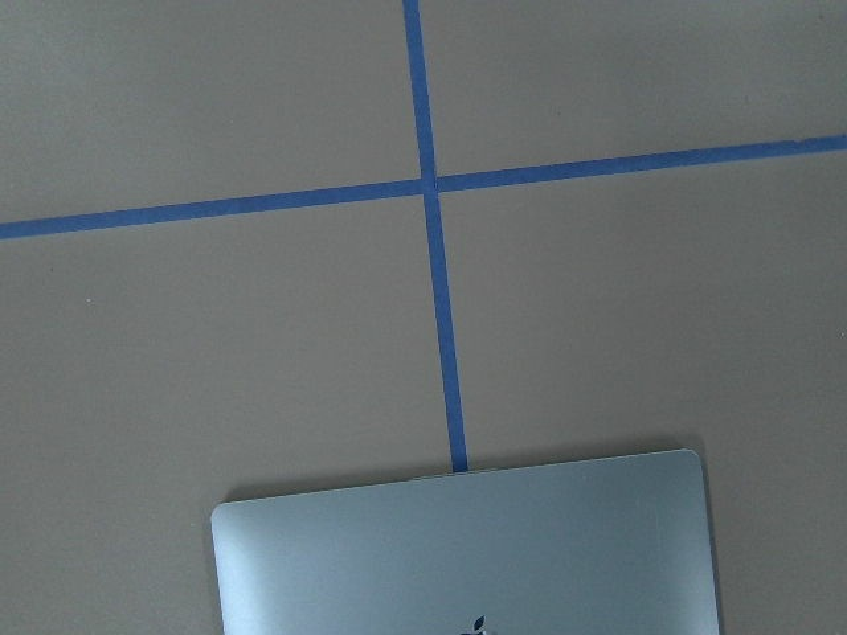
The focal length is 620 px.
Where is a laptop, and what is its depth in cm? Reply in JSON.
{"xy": [580, 548], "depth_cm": 37.8}
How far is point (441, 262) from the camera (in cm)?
38.7
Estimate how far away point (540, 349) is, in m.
0.387
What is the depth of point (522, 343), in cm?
38.7
